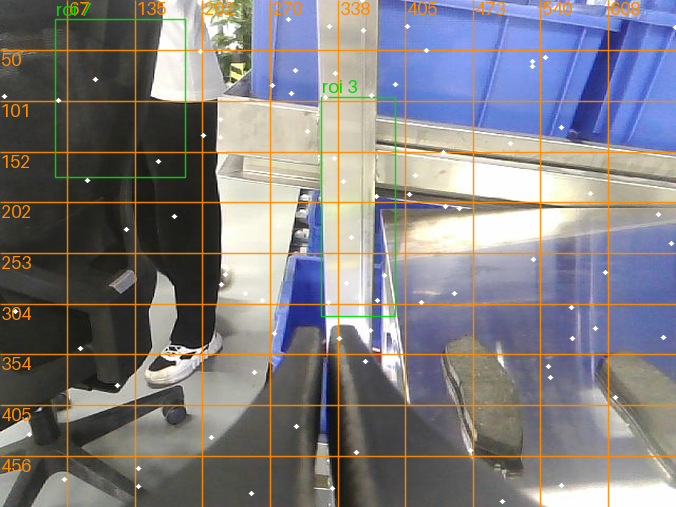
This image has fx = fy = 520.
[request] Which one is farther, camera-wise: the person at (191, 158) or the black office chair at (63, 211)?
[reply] person
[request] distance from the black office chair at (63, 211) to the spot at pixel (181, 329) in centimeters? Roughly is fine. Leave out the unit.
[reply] 72
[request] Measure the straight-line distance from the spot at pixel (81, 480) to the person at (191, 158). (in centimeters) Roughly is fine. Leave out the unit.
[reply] 68
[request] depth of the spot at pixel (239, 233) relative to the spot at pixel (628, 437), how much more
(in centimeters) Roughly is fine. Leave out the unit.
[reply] 193
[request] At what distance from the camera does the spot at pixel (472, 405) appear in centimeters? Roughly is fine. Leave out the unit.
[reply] 31
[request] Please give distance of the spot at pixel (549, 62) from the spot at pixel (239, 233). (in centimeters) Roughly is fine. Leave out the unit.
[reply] 171
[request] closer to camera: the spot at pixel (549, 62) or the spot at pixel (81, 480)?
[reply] spot at pixel (549, 62)
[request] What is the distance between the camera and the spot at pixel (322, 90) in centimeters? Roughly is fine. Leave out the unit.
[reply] 56
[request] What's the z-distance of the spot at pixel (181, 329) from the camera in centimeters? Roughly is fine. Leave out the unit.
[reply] 147
